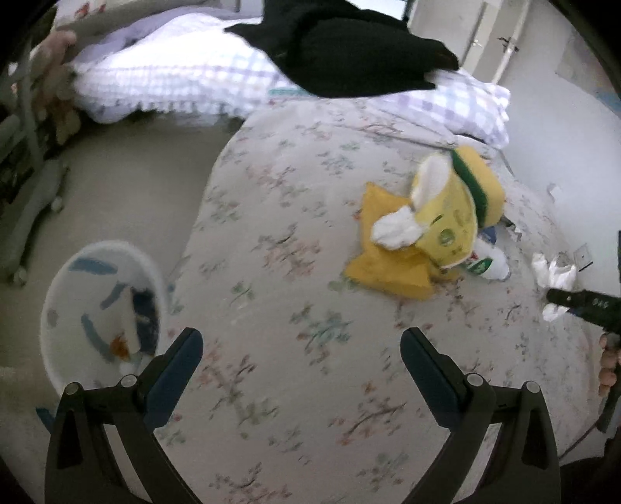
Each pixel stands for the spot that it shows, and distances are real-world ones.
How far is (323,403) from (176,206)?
0.633 meters

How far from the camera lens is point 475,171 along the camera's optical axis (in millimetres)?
192

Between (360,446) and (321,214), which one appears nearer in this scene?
(360,446)

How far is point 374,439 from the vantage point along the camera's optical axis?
0.133 meters

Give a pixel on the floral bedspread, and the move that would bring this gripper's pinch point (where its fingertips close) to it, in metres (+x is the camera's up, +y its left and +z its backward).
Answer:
(295, 217), offset (0.075, 0.007, -0.088)

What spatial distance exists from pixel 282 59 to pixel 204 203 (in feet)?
0.980

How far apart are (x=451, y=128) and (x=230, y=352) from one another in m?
0.407

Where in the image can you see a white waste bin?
[70,279]

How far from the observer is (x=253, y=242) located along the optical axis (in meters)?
0.202

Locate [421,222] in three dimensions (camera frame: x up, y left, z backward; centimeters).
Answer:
(3.2, -9.6, -17.6)

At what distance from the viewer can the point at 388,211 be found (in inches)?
8.55

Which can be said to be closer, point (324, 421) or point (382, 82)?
point (324, 421)

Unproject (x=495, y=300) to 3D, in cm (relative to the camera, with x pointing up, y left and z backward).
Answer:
(-4.4, -21.5, -20.3)

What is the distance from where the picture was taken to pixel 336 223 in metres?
0.220

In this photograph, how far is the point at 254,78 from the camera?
0.358 metres

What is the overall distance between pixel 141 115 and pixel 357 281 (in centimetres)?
122.2

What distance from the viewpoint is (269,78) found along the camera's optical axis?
349mm

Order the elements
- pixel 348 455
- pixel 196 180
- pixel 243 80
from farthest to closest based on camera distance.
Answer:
pixel 196 180 → pixel 243 80 → pixel 348 455

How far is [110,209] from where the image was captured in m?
0.559
